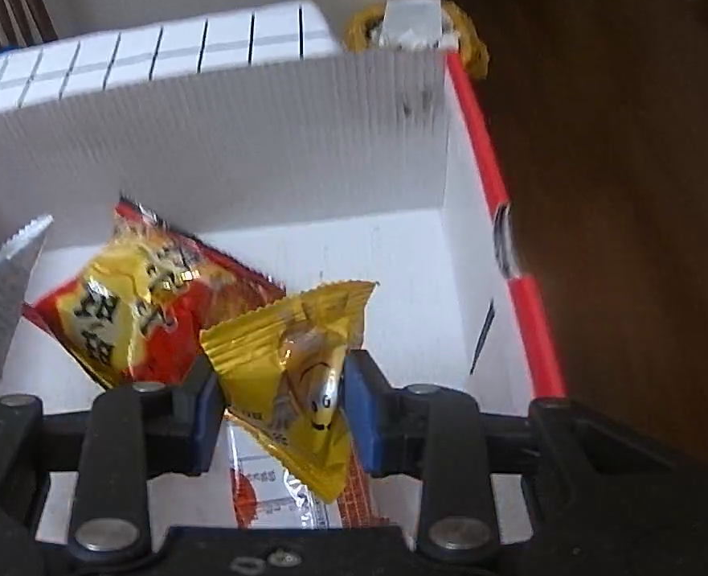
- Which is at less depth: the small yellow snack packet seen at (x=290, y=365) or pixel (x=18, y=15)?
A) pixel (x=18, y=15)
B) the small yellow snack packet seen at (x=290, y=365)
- B)
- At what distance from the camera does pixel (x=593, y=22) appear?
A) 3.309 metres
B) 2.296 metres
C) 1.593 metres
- C)
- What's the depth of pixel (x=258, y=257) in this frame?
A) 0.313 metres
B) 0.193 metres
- A)
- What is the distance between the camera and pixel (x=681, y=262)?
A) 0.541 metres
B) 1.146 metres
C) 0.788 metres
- B)
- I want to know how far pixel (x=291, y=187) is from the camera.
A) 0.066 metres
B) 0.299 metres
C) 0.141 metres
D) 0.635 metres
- B)
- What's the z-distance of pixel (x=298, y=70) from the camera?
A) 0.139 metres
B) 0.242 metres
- B)
